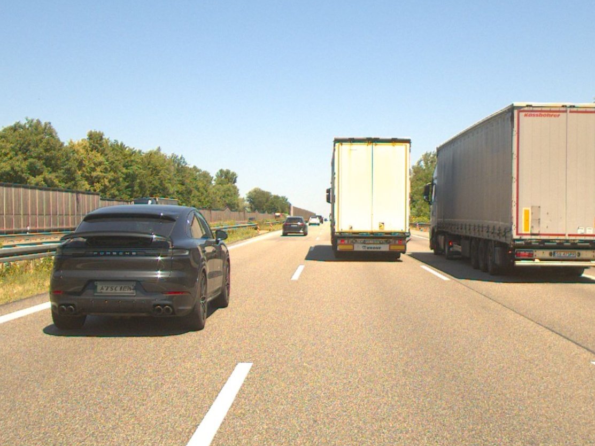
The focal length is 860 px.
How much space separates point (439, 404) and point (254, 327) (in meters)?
5.26

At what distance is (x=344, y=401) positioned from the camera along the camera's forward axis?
721 cm

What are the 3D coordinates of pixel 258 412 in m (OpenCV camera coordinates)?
(-0.30, 1.41, 6.77)

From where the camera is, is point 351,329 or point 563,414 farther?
point 351,329

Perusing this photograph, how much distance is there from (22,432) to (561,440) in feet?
12.3

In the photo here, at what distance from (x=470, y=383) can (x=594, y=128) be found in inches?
484

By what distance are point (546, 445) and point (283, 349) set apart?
4.55 metres

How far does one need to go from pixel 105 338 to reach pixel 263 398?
436 centimetres

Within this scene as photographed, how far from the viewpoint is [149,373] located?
8.58m

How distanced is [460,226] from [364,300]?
1286 cm

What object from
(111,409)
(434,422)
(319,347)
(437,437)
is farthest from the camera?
(319,347)

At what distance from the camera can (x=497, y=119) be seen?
2185 centimetres

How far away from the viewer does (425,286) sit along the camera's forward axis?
61.2 ft

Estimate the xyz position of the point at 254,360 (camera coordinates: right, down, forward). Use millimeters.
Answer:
(-450, 1387, 9136)

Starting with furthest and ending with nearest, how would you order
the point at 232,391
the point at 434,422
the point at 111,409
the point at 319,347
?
1. the point at 319,347
2. the point at 232,391
3. the point at 111,409
4. the point at 434,422

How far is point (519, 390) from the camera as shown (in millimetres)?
7641

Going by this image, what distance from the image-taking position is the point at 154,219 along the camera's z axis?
389 inches

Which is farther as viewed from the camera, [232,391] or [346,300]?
[346,300]

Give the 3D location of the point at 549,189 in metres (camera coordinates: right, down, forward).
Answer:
(5.52, -0.70, 18.74)

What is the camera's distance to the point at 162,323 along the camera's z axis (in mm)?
9448

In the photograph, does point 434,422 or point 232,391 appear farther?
point 232,391

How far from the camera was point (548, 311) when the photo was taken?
1375cm

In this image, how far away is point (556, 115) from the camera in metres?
18.7
